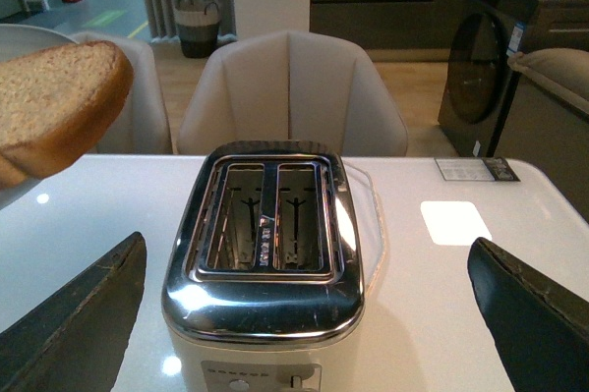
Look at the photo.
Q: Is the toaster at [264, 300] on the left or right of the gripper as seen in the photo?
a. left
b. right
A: a
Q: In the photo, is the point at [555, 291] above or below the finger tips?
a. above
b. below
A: b
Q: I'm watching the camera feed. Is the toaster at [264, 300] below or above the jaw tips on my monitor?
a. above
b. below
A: b
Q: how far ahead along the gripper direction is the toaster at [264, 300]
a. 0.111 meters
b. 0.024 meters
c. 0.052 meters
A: a
